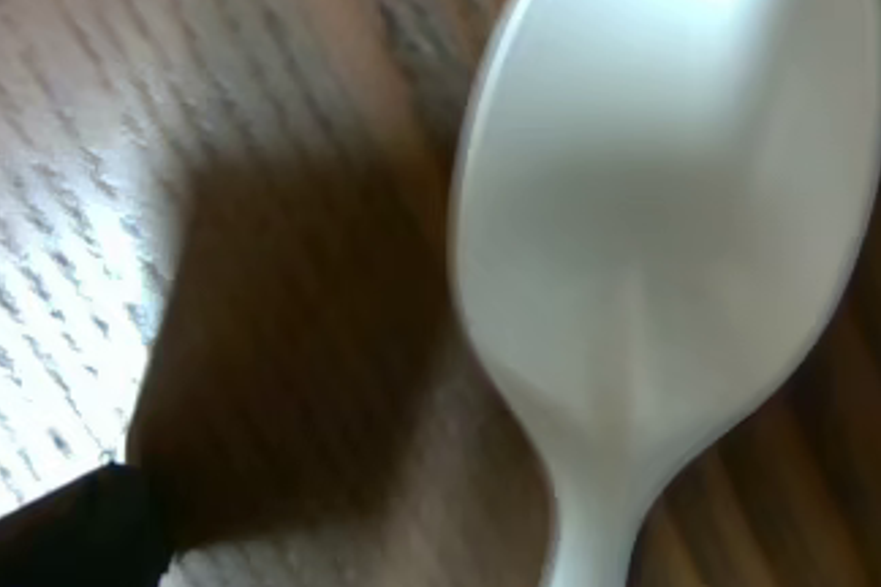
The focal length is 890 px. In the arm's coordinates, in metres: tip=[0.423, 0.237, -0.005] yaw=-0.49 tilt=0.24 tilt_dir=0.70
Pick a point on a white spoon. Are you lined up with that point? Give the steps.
White spoon: at (678, 118)
Spot straight below the gripper: (547, 485)
Error right in the picture ≈ 0.012 m
Error up in the picture ≈ 0.043 m
Picture right, in the arm's axes = (cos(yaw), sin(yaw)) = (cos(-0.49), sin(-0.49)) = (0.882, -0.471)
Picture up, in the arm's axes = (-sin(yaw), cos(yaw)) = (0.471, 0.882)
Move = error right × picture right + error up × picture up = 0.012 × (0.882, -0.471) + 0.043 × (0.471, 0.882) = (0.031, 0.032) m
Target = tip + move = (0.423, 0.237) + (0.031, 0.032) = (0.454, 0.269) m
Distance to move = √(0.031² + 0.032²) = 0.045 m
Lined up (within 0.02 m)? 0.045 ≥ 0.02, so no
